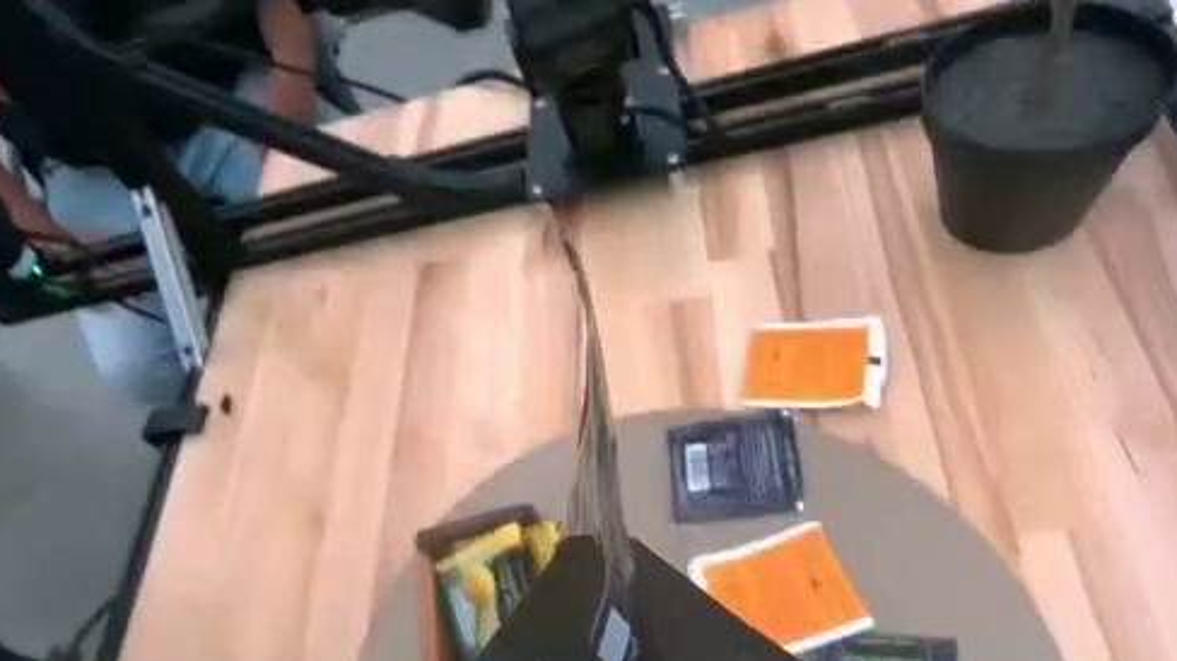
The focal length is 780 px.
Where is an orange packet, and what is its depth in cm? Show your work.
Pixel: (814, 365)
Endpoints: (747, 367), (887, 361)
Size in pixels = √((887 − 747)² + (367 − 361)²) = 140 px
Physical size ≈ 8.1 cm
Depth = focal length × physical size ÷ size in pixels = 780 × 8.1 ÷ 140 = 45.1 cm
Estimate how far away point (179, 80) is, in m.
0.567
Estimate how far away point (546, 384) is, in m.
0.544
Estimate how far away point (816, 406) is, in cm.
46.6
